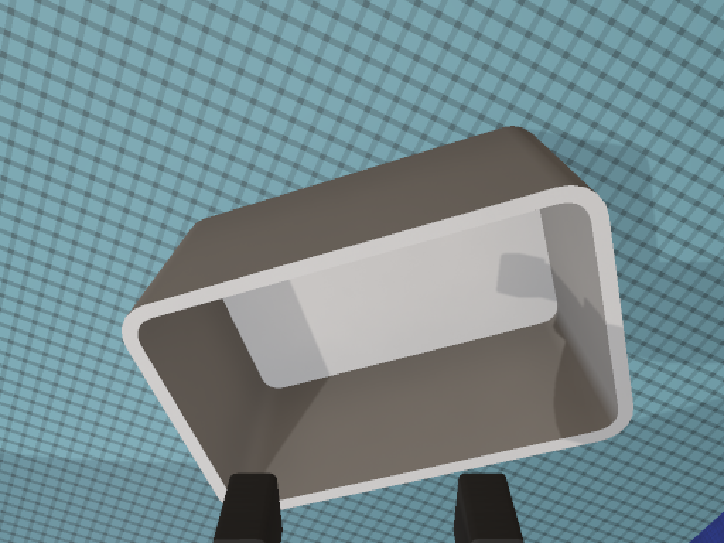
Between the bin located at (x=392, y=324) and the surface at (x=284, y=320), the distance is 58 mm.
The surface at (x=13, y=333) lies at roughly 313 mm from the camera.
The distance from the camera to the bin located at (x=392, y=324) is 303 mm.
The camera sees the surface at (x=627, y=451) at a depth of 347 mm.
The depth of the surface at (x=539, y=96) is 251 mm.
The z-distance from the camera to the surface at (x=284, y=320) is 303 mm.
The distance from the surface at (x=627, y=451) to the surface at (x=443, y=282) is 170 mm.
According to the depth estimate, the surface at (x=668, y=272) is 290 mm from the camera.
